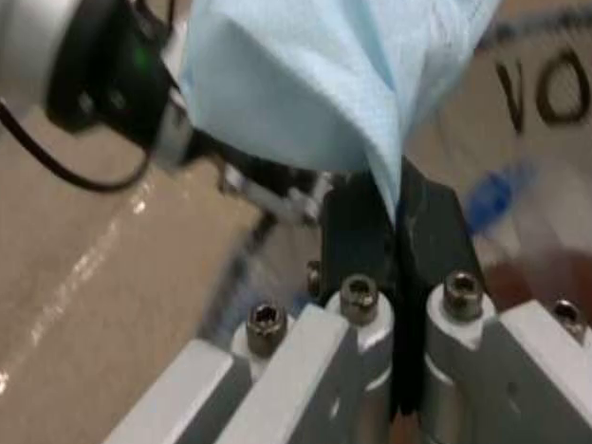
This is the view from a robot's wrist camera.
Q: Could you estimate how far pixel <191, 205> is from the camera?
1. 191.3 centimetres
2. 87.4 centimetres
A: 2
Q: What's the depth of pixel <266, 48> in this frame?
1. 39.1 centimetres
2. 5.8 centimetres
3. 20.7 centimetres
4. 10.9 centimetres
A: 4
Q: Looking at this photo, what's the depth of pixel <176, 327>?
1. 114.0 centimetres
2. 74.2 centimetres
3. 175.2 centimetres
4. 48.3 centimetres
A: 2
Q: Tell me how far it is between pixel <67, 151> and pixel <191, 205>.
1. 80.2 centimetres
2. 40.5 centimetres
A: 2
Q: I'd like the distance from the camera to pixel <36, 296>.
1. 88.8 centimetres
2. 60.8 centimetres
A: 1
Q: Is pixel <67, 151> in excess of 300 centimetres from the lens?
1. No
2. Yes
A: 1
